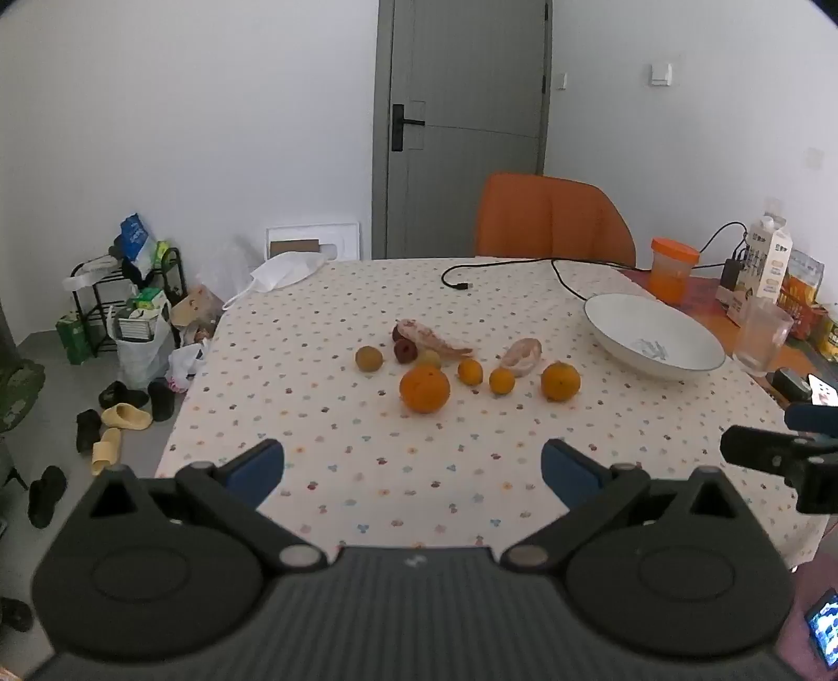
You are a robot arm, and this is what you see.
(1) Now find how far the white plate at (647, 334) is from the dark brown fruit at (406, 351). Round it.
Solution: They're about 34 cm apart.
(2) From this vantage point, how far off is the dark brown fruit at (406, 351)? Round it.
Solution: Depth: 40 cm.
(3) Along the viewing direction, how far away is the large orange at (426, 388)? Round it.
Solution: About 32 cm from the camera.
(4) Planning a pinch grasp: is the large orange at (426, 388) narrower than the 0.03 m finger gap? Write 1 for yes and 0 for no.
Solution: 0
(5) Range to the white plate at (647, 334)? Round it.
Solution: It's roughly 47 cm from the lens.
